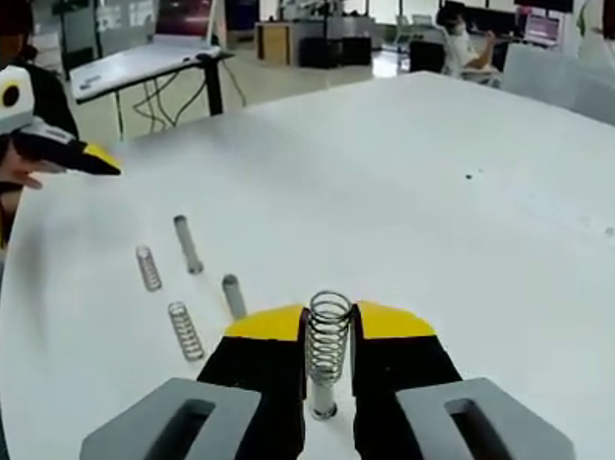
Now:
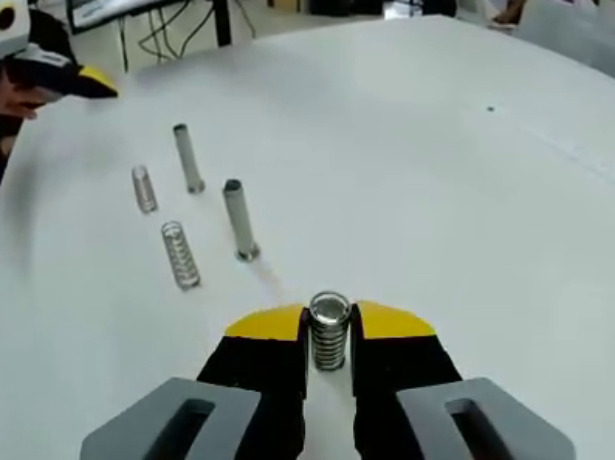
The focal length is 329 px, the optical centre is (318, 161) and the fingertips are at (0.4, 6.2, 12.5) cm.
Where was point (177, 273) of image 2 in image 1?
[183, 347]
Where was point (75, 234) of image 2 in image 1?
[86, 306]
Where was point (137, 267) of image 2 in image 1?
[146, 340]
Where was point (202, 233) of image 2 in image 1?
[203, 311]
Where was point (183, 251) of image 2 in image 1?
[187, 327]
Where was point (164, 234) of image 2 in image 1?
[171, 313]
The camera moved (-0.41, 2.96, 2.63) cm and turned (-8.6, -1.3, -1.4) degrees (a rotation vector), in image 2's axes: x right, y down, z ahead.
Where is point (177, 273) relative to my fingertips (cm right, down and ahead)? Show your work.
Same point in image 1: (183, 347)
Lens distortion: too large to triangulate
Estimated depth ≈ 18.6 cm
Right of the camera ≈ -8.9 cm
Down from the camera ≈ 7.1 cm
Offset = (right, down, depth) - fingertips = (-8.9, 7.1, 18.6) - (0.4, 6.2, 12.5) = (-9.3, 0.9, 6.1) cm
Between the fingers? no
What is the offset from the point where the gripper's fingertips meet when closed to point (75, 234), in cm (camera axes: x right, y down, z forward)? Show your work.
Same point in image 1: (86, 306)
Lens distortion: too large to triangulate
Estimated depth ≈ 20.9 cm
Right of the camera ≈ -19.8 cm
Down from the camera ≈ 5.9 cm
Offset = (right, down, depth) - fingertips = (-19.8, 5.9, 20.9) - (0.4, 6.2, 12.5) = (-20.2, -0.3, 8.4) cm
Between the fingers? no
